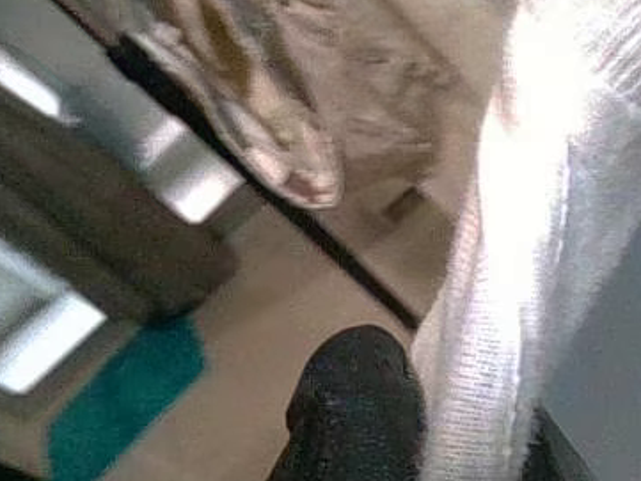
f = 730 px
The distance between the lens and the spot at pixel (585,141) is 62mm.
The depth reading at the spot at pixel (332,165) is 655mm.
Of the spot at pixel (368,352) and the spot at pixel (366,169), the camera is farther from the spot at pixel (366,169).
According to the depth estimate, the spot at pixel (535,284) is 59mm from the camera.
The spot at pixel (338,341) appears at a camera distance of 82mm.
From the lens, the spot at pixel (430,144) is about 621mm away.
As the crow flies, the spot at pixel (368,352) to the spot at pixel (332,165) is 585mm.
